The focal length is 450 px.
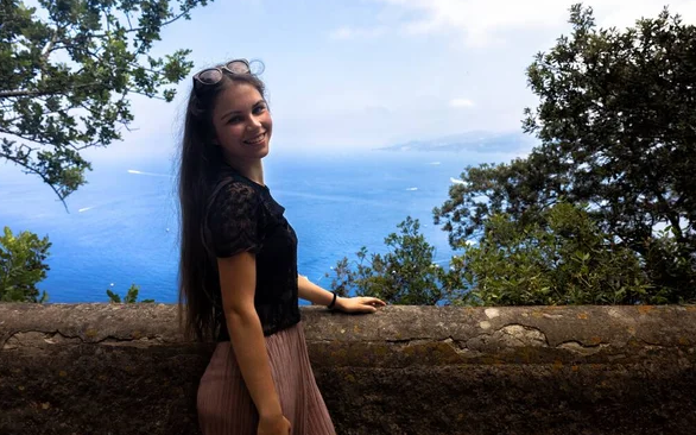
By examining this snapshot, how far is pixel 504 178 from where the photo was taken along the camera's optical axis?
618cm

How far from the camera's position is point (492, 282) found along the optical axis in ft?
7.33

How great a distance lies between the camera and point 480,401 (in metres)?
1.48

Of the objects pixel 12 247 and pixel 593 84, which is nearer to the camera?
pixel 12 247

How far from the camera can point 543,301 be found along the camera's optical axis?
2.18 meters

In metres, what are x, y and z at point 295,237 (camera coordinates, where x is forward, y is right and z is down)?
(1.30, -0.15, 0.06)

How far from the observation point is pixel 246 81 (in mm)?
1240

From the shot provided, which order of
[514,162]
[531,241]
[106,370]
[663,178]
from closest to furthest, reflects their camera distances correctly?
[106,370]
[531,241]
[663,178]
[514,162]

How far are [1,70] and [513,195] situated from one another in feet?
18.8

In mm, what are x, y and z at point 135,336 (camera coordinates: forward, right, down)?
(1518, -710, 400)

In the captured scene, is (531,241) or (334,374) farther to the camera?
(531,241)

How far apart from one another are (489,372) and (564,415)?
0.91 ft

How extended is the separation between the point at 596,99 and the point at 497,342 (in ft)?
11.2

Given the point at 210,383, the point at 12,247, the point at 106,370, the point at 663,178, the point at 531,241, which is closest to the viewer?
the point at 210,383

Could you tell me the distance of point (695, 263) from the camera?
3.53 metres

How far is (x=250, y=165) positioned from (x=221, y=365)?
547mm

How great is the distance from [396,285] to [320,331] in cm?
222

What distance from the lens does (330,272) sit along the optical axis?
14.7 ft

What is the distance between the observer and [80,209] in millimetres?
18513

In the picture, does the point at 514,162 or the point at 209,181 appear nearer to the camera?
the point at 209,181

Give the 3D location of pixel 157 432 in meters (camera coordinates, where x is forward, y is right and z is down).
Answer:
(1.50, -0.63, 0.71)

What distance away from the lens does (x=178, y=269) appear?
1324 mm

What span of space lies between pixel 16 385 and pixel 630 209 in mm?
4565
